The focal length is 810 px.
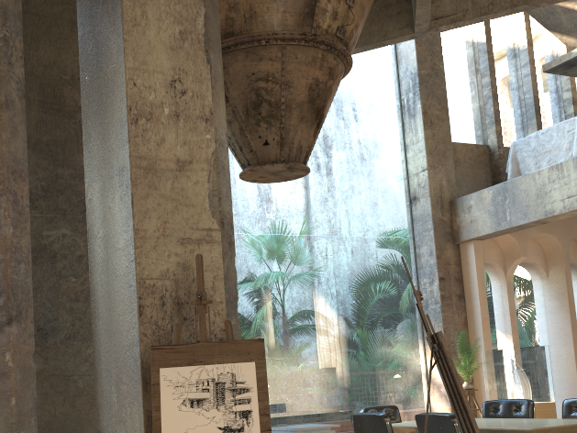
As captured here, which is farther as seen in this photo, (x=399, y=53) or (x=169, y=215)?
(x=399, y=53)

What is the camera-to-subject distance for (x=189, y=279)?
5306 millimetres

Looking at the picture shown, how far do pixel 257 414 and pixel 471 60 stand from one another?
50.2m

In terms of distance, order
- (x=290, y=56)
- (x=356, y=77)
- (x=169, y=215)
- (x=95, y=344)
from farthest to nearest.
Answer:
1. (x=356, y=77)
2. (x=290, y=56)
3. (x=95, y=344)
4. (x=169, y=215)

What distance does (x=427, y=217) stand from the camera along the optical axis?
526 inches

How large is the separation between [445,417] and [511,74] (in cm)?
4772

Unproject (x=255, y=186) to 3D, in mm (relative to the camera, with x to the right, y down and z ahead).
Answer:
(-2220, -1951, 54044)

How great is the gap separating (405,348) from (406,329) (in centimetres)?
252

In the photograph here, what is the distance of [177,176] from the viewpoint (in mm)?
5426

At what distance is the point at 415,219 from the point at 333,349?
4128cm

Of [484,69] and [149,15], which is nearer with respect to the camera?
[149,15]

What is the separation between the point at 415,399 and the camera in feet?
167

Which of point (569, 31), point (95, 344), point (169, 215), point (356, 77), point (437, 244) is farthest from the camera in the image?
point (356, 77)

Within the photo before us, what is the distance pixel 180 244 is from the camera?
5.33 metres

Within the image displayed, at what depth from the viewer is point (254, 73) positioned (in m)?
8.84

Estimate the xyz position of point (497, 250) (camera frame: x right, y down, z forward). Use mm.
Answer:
(3517, 597, 13868)

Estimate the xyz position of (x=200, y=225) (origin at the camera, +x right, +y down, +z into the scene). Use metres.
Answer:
(-0.60, 0.06, 5.43)

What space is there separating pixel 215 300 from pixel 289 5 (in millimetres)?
4360

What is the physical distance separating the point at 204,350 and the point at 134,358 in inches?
23.2

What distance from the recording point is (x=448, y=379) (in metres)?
5.70

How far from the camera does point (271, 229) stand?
54541 millimetres

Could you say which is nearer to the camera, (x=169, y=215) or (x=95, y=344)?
(x=169, y=215)

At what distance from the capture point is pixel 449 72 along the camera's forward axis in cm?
6180
